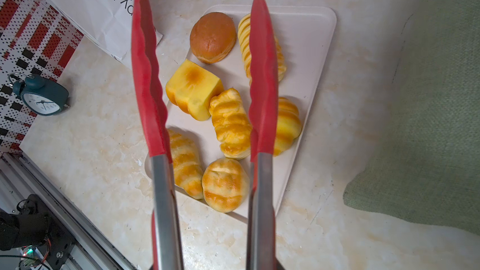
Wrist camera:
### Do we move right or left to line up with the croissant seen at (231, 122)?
Right, no doubt.

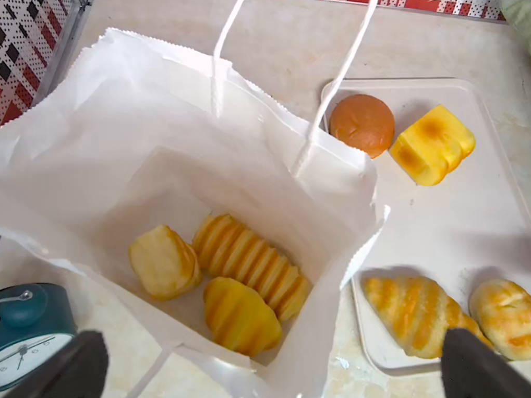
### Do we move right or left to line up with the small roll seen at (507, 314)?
Right, no doubt.

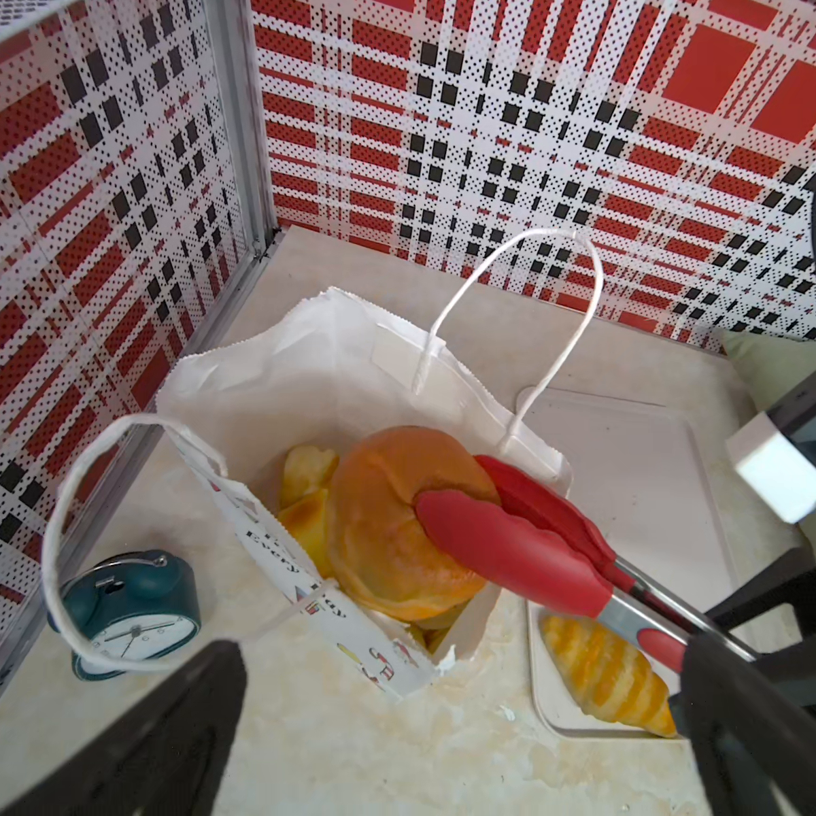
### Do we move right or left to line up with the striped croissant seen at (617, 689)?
Right, no doubt.

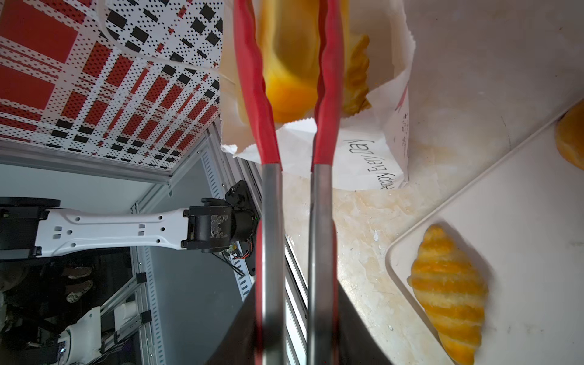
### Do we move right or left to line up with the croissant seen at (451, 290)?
Right, no doubt.

